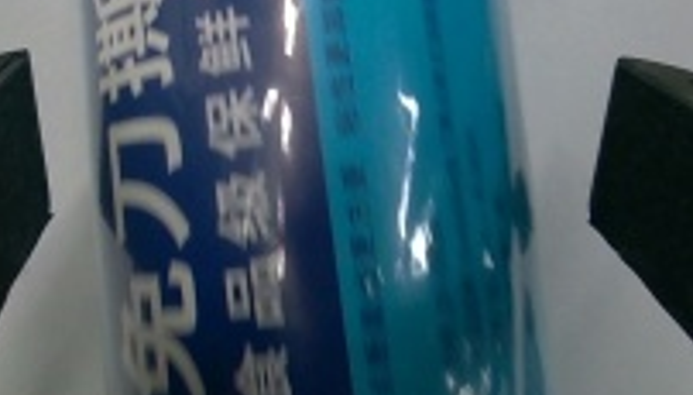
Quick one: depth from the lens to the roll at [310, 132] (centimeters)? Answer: 7.7 centimeters
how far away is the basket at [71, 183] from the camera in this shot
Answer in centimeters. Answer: not in view
